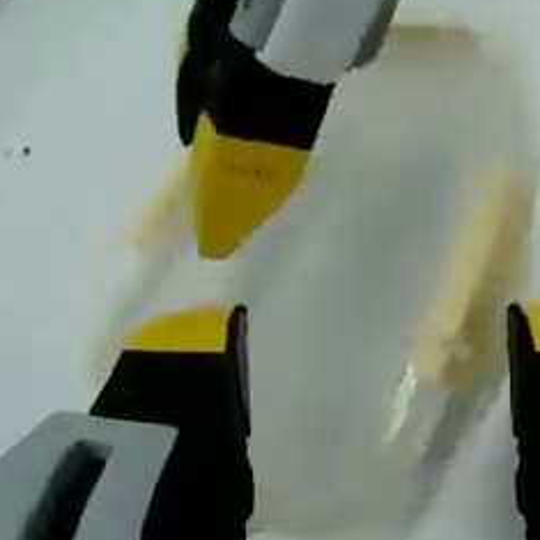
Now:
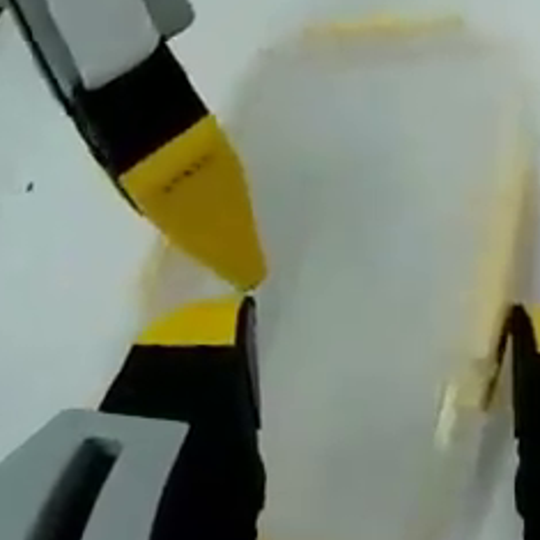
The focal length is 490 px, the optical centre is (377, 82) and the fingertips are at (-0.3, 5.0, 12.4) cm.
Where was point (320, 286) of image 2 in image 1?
[304, 266]
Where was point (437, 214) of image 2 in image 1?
[426, 209]
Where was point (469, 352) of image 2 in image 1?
[440, 333]
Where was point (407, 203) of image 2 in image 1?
[398, 196]
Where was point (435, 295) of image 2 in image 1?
[414, 280]
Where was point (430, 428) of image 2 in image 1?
[390, 398]
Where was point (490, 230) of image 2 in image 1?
[472, 226]
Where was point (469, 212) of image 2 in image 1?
[453, 210]
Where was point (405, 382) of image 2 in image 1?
[374, 356]
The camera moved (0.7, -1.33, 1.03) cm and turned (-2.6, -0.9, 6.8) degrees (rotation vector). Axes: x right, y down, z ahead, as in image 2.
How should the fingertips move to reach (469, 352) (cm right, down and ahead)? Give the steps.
Same point in image 1: (440, 333)
Lens distortion: too large to triangulate
Estimated depth ≈ 15.7 cm
Right of the camera ≈ 3.4 cm
Down from the camera ≈ 9.9 cm
From the fingertips = (right, down, depth) − fingertips = (3.4, 9.9, 15.7) − (-0.3, 5.0, 12.4) = (3.7, 4.9, 3.3) cm
Is that point where the fingertips would close? no
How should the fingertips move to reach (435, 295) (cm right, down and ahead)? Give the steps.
Same point in image 1: (414, 280)
Lens distortion: too large to triangulate
Estimated depth ≈ 17.7 cm
Right of the camera ≈ 2.3 cm
Down from the camera ≈ 8.3 cm
From the fingertips = (right, down, depth) − fingertips = (2.3, 8.3, 17.7) − (-0.3, 5.0, 12.4) = (2.6, 3.3, 5.3) cm
Is that point where the fingertips would close? no
